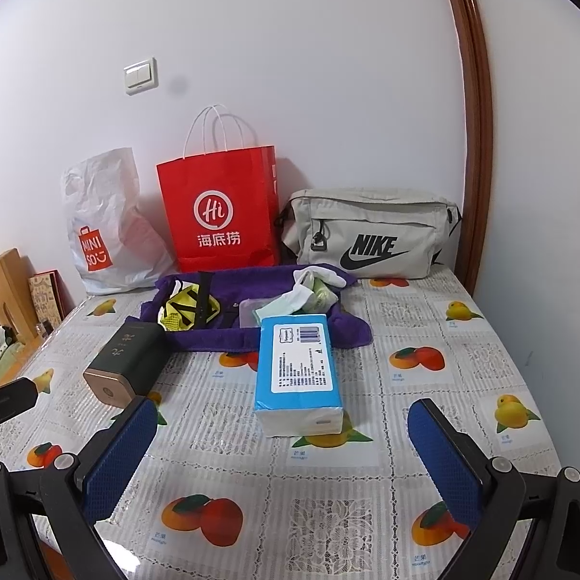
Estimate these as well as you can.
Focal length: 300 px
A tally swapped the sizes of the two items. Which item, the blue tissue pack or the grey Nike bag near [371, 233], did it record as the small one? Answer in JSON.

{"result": "the grey Nike bag"}

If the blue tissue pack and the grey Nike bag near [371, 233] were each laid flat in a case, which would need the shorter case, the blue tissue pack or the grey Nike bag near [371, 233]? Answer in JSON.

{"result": "the blue tissue pack"}

